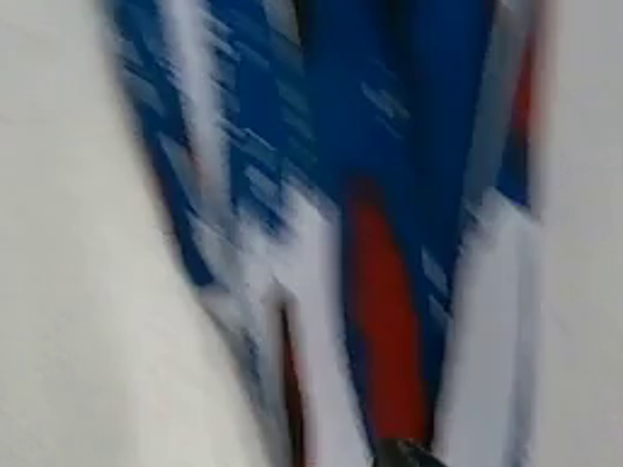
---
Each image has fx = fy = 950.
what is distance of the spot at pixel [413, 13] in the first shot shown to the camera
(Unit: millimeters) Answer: 387
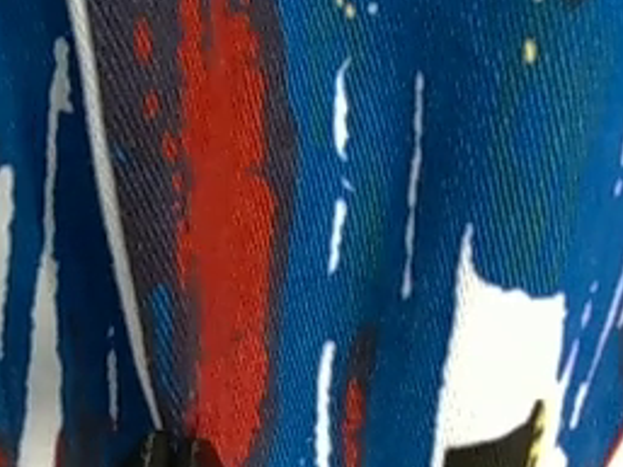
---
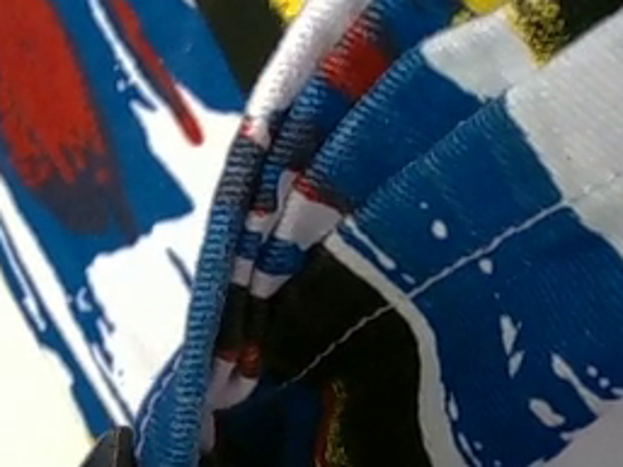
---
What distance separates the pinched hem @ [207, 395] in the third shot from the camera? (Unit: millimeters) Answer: 120
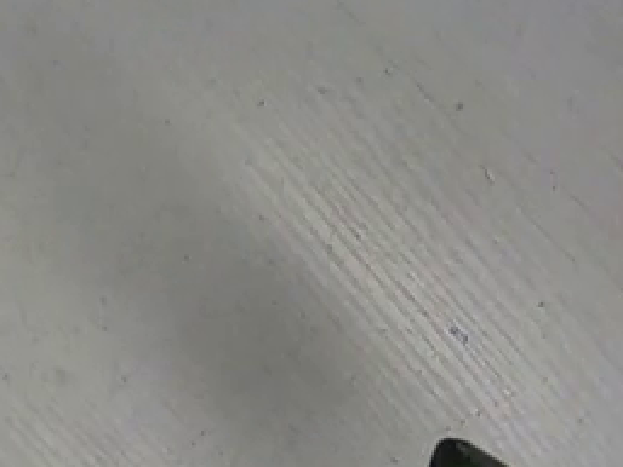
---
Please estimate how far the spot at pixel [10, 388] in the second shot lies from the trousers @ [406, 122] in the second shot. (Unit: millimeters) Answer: 79
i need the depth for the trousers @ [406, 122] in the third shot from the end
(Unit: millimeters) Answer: 149
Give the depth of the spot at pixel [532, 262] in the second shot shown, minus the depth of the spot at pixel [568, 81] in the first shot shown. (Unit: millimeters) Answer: -244
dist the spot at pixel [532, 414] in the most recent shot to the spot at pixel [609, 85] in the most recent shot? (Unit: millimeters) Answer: 105
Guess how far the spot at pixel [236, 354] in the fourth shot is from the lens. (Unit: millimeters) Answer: 305
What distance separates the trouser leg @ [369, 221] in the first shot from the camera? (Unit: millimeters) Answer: 375
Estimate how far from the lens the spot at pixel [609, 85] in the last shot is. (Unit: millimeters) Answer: 311
